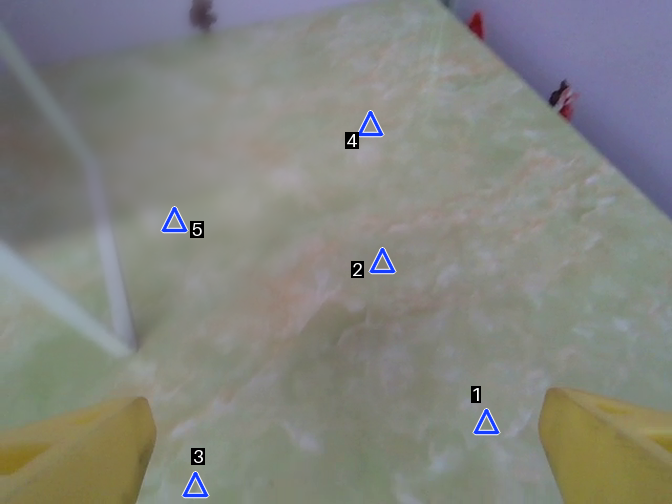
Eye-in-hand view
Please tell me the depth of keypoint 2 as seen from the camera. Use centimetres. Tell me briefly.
Maybe 31 centimeters.
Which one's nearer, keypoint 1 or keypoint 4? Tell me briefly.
Keypoint 1 is the nearer one.
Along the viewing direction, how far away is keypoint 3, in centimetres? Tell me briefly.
23 centimeters from the camera.
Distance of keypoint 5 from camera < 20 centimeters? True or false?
false
